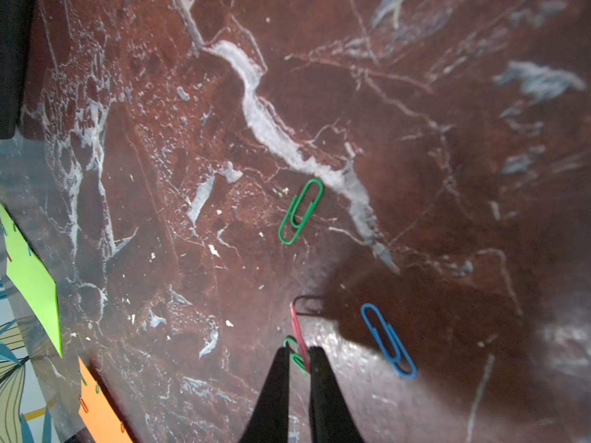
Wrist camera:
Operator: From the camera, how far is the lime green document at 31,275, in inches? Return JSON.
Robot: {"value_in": 15.0}
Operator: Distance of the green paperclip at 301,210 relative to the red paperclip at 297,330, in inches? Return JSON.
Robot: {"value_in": 2.1}
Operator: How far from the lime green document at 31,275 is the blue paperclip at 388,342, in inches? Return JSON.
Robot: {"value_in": 20.5}
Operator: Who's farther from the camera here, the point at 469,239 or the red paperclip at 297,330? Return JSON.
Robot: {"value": "red paperclip at 297,330"}
